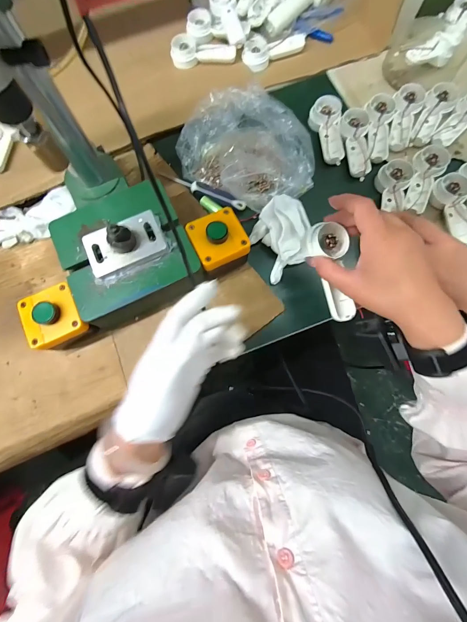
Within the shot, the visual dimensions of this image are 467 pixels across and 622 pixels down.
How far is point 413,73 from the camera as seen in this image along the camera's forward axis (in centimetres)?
47.8

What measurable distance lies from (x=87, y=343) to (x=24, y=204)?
0.253 metres

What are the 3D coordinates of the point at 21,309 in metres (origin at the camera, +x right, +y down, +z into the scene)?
(-0.263, -0.003, 0.342)

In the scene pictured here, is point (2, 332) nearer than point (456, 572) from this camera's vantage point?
No

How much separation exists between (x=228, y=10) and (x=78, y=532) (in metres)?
0.764

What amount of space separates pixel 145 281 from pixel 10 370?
0.229 meters

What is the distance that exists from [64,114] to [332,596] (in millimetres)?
470

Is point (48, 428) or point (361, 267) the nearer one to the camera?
point (361, 267)

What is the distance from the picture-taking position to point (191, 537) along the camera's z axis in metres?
0.234

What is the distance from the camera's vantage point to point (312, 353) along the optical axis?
21.36 inches

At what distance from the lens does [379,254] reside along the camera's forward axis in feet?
0.867

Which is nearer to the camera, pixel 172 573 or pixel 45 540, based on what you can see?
pixel 172 573

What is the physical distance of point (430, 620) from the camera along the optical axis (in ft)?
0.589

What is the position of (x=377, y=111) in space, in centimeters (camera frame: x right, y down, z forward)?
(22.6, -31.7, 44.8)

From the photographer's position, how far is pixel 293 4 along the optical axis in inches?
19.30

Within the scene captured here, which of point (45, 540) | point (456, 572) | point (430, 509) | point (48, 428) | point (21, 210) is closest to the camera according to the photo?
point (456, 572)

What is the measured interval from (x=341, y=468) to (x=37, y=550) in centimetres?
29.0

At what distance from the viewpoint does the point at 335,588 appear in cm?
19.1

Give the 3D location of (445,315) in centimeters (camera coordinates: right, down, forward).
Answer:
(18.6, 0.2, 26.2)

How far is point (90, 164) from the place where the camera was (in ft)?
1.169

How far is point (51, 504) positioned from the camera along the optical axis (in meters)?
0.284

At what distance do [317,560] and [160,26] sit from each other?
0.797m

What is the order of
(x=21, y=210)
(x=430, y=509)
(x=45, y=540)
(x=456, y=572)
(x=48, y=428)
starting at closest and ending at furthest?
(x=456, y=572) → (x=430, y=509) → (x=45, y=540) → (x=48, y=428) → (x=21, y=210)
